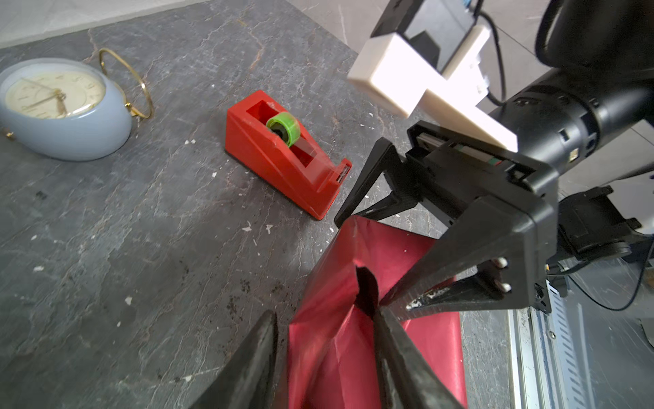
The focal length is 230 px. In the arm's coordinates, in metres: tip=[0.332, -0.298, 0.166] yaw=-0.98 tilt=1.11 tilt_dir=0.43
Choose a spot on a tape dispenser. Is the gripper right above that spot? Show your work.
Tape dispenser: at (286, 152)
Spot straight below the gripper: (272, 349)
Error right in the picture: about -0.016 m, after correcting for the viewing angle (in raw pixels, the point is right of the landing spot)
Error up in the picture: about 0.168 m
Picture right, in the arm's axes = (cos(yaw), sin(yaw)) = (cos(-0.98), sin(-0.98)) = (0.557, -0.830)
Picture up, in the arm's axes = (-sin(yaw), cos(yaw)) = (0.830, 0.557)
Move = error right * picture right + error up * picture up = -0.016 * (0.557, -0.830) + 0.168 * (0.830, 0.557) = (0.131, 0.107) m
New position = tip + move = (0.332, -0.298) + (0.131, 0.107) = (0.463, -0.191) m
Length of the move = sqrt(0.131^2 + 0.107^2) = 0.169 m
Lined up (within 0.02 m)? 0.169 >= 0.02, so no
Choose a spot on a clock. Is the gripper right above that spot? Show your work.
Clock: at (60, 106)
Spot straight below the gripper: (272, 349)
Error right in the picture: about -0.216 m
Error up in the picture: about 0.161 m
Picture right, in the arm's axes = (cos(yaw), sin(yaw)) = (cos(-0.98), sin(-0.98)) = (0.557, -0.830)
Picture up, in the arm's axes = (-sin(yaw), cos(yaw)) = (0.830, 0.557)
Move = error right * picture right + error up * picture up = -0.216 * (0.557, -0.830) + 0.161 * (0.830, 0.557) = (0.013, 0.269) m
New position = tip + move = (0.332, -0.298) + (0.013, 0.269) = (0.345, -0.029) m
Length of the move = sqrt(0.013^2 + 0.269^2) = 0.269 m
Lined up (within 0.02 m)? 0.269 >= 0.02, so no
